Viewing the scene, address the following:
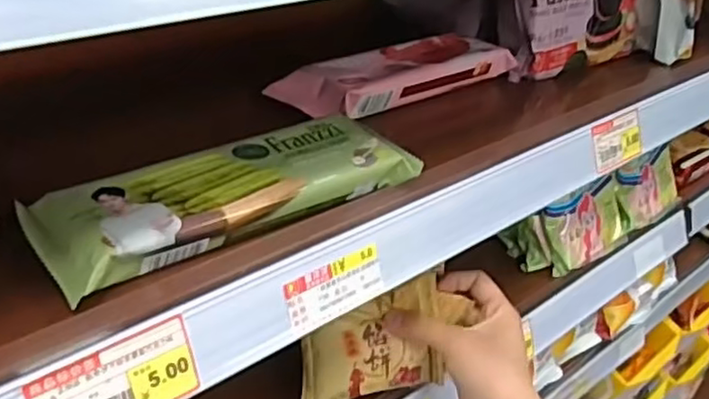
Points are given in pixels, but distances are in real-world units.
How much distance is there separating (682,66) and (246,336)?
52.0 centimetres

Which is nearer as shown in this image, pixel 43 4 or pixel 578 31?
pixel 43 4

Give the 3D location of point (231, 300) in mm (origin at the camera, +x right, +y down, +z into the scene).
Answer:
(-58, 48, 324)

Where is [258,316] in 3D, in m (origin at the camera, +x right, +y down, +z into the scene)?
(-0.047, 0.057, 0.333)

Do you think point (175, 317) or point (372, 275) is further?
point (372, 275)

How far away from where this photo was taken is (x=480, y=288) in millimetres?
516

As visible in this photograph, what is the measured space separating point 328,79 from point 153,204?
0.608 feet

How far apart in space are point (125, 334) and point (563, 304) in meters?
0.464

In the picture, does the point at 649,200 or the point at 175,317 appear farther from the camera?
the point at 649,200

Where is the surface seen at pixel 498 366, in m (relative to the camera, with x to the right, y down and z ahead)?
(0.096, 0.112, 0.457)

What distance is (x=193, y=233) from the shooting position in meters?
0.321

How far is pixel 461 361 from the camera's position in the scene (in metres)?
0.463

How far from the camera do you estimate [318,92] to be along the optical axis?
470 millimetres

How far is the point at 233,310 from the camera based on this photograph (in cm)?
32.4

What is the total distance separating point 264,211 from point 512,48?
32.0 cm

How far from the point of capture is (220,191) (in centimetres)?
33.9

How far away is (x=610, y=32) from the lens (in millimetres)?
616

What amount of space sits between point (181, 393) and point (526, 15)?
40.1cm

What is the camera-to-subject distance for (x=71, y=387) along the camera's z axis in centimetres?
27.8

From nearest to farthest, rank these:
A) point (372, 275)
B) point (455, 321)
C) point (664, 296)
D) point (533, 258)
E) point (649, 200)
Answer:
point (372, 275) → point (455, 321) → point (533, 258) → point (649, 200) → point (664, 296)

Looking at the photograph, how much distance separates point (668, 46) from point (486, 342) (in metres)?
0.349

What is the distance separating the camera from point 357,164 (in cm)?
38.1

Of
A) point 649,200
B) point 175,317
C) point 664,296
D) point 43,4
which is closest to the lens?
point 43,4
